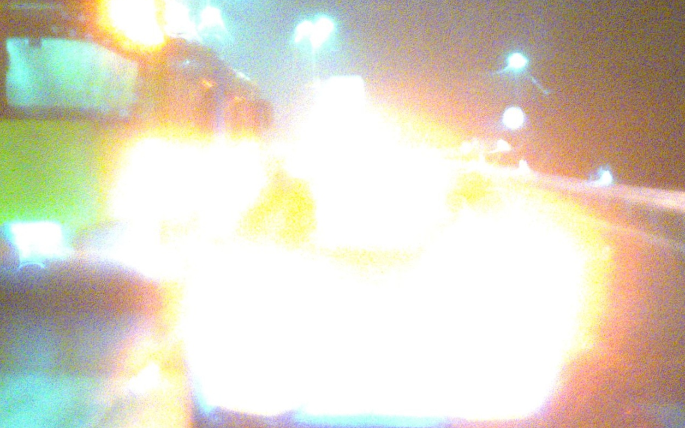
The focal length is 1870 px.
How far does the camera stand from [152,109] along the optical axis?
710 inches

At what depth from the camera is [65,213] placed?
1805cm

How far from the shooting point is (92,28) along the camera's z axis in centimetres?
1800

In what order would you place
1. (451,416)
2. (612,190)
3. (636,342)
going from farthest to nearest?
(612,190)
(636,342)
(451,416)

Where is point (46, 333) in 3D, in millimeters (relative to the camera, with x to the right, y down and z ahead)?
(-2854, 1149, 18155)

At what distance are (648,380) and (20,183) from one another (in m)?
7.27

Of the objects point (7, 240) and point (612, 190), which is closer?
point (7, 240)

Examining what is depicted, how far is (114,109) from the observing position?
1803cm

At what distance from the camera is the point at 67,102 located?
18018 millimetres

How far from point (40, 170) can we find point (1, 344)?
1709 millimetres

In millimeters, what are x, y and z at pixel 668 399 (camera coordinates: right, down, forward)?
(2095, 1185, 11976)

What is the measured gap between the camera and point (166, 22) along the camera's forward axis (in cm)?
1798

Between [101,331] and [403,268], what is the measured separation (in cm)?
1027

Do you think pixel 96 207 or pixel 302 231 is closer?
pixel 302 231

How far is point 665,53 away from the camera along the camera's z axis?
91.4 feet

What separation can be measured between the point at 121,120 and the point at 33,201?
115cm

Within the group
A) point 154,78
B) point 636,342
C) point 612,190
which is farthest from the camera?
point 612,190

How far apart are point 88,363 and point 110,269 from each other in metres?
0.91

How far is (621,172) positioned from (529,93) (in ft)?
98.7

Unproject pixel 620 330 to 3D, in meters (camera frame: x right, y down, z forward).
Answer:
(2.51, 1.05, 16.85)

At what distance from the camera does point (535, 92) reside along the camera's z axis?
75188 mm

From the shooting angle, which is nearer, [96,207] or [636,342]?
[636,342]

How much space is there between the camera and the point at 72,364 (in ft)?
59.3
